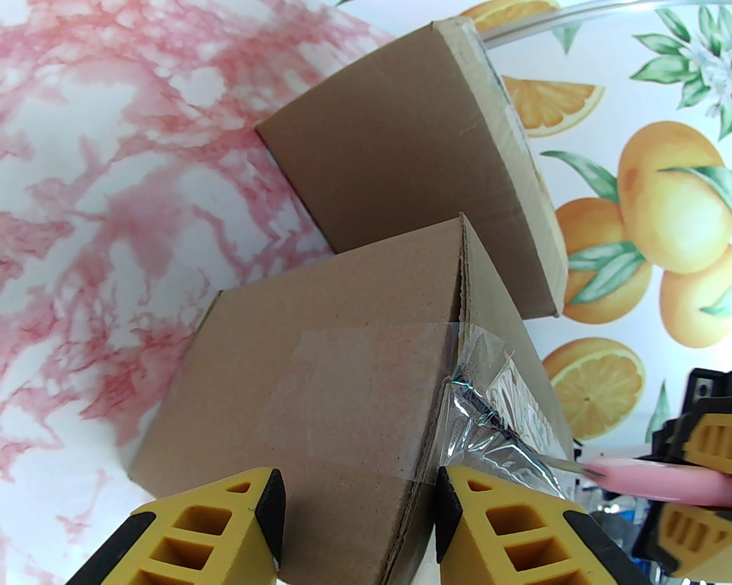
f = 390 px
**Question:** How far back from the lens is the pink-handled cutter near <645, 482>? Tell me briefly.
**Answer:** Roughly 0.079 m from the viewpoint.

**Question:** Please compute the straight-line distance between the spot at <341, 485> and the pink-handled cutter near <645, 482>. Answer in a sentence.
**Answer:** It's about 0.093 m.

**Question:** What's the straight distance from the spot at <447, 284> over to the spot at <343, 352>? Tell me briefly.
**Answer:** Around 0.039 m, point to point.

